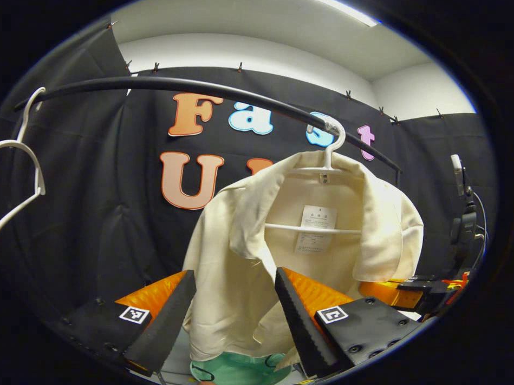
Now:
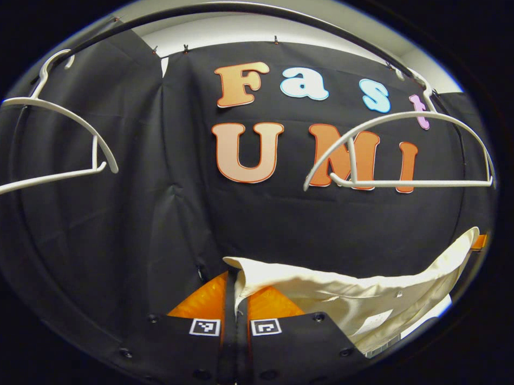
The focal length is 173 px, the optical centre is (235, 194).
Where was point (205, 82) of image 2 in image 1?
[162, 106]
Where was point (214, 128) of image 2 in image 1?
[162, 156]
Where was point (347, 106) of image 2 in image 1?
[288, 141]
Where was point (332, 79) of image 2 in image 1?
[280, 112]
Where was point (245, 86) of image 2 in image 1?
[196, 116]
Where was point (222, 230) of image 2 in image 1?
[163, 250]
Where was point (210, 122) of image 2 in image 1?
[160, 149]
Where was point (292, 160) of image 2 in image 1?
hidden
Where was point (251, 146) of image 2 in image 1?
[193, 175]
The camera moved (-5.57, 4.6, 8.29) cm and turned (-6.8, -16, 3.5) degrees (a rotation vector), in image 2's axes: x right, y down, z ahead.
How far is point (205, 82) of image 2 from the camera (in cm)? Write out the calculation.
In image 1: (162, 106)
Lens distortion: too large to triangulate
Depth ≈ 72.8 cm
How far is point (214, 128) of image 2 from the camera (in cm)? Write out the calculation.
In image 1: (162, 156)
Lens distortion: too large to triangulate
Depth ≈ 76.1 cm
